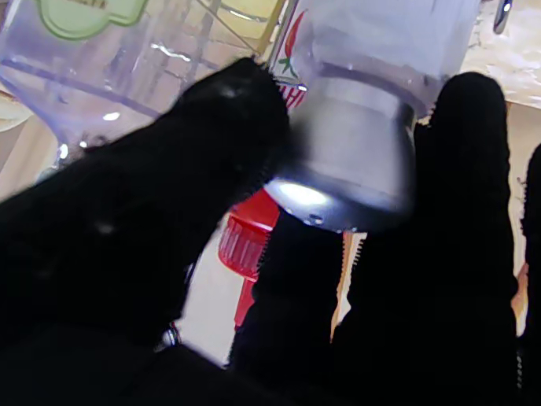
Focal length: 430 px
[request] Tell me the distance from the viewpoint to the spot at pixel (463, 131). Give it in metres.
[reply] 0.094 metres
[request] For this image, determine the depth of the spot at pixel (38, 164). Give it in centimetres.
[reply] 39.8 centimetres
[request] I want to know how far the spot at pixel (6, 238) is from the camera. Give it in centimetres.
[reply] 6.0 centimetres
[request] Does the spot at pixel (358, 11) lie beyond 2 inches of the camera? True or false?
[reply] true
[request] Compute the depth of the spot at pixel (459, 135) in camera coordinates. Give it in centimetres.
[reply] 9.4 centimetres
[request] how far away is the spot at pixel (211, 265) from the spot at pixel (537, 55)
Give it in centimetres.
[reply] 27.0 centimetres
